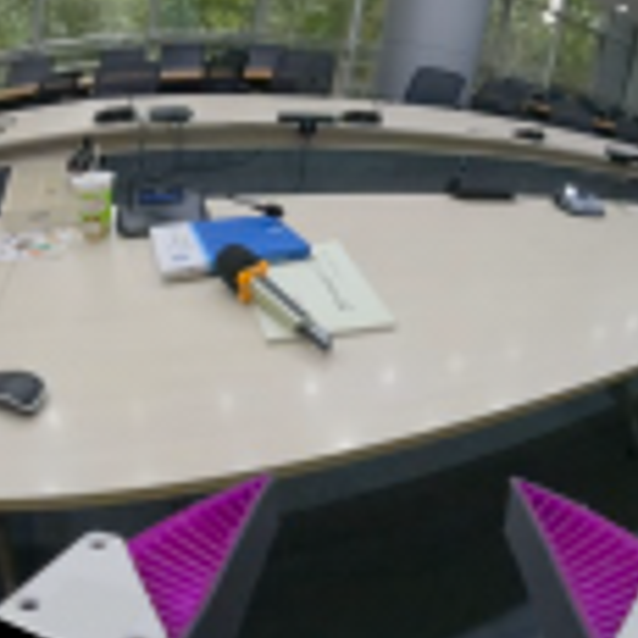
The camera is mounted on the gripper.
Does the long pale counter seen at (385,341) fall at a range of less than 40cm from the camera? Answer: Nope
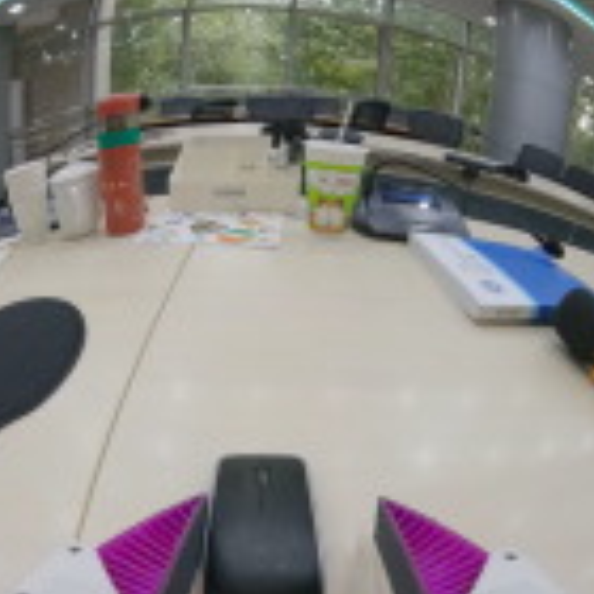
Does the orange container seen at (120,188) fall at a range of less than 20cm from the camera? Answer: Nope
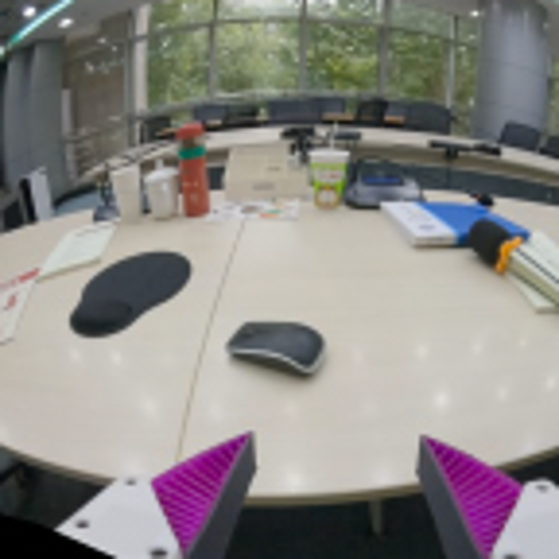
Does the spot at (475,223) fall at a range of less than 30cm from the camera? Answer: Nope
